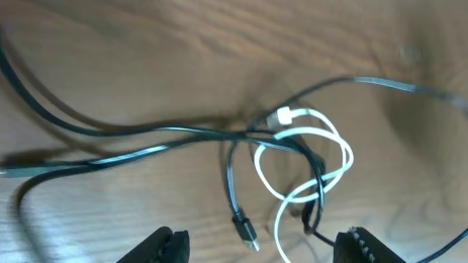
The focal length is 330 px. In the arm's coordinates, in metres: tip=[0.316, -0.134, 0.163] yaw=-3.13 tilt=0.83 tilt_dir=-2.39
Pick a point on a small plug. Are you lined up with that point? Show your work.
Small plug: pixel (246, 231)
Spot straight below the gripper: (105, 188)
Gap right in the image ~ 0.117 m
Gap up in the image ~ -0.043 m
Image right, in the arm's axes = (cos(yaw), sin(yaw)) = (cos(-3.13), sin(-3.13)) = (-1.000, -0.012)
Image up, in the arm's axes = (-sin(yaw), cos(yaw)) = (0.012, -1.000)
Move = gap right * image right + gap up * image up = 0.117 * (-1.000, -0.012) + (-0.043) * (0.012, -1.000) = (-0.118, 0.042) m
New position = tip + move = (0.316, -0.134) + (-0.118, 0.042) = (0.198, -0.092) m
Length of the move = sqrt((-0.118)**2 + 0.042**2) = 0.125 m
Lined up (within 0.02 m)? 0.125 >= 0.02, so no
